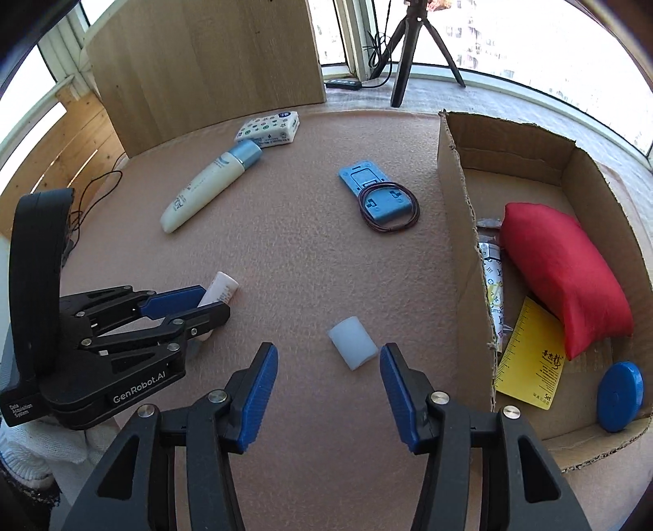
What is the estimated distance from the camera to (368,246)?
18.7cm

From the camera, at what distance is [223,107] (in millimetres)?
341

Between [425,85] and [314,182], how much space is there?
32.2 cm

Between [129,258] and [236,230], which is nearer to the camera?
[236,230]

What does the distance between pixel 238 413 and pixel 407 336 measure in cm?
11.6

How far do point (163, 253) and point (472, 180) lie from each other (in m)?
0.325

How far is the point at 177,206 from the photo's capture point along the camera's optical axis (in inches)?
9.06

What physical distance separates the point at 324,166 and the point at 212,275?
15.4 cm

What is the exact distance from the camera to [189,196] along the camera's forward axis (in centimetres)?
23.1

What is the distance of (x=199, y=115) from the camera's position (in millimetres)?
356

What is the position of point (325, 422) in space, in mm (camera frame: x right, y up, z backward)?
(-1, -85, -138)

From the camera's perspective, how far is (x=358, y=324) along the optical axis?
0.154m

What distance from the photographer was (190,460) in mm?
45

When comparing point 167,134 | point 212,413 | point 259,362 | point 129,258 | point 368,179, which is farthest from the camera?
point 167,134

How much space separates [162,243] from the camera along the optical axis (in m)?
0.243

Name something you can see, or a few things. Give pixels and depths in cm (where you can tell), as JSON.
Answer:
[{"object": "white translucent cap", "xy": [352, 343], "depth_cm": 14.7}, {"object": "blue disc", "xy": [620, 396]}, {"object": "open cardboard box", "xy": [461, 228], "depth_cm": 13.9}, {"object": "bottle", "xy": [220, 288], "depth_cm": 18.0}, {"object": "red pouch", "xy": [563, 269]}]

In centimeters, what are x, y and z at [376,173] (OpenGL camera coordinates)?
(4.5, 10.2, -21.4)

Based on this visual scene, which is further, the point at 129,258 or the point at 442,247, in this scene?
the point at 129,258
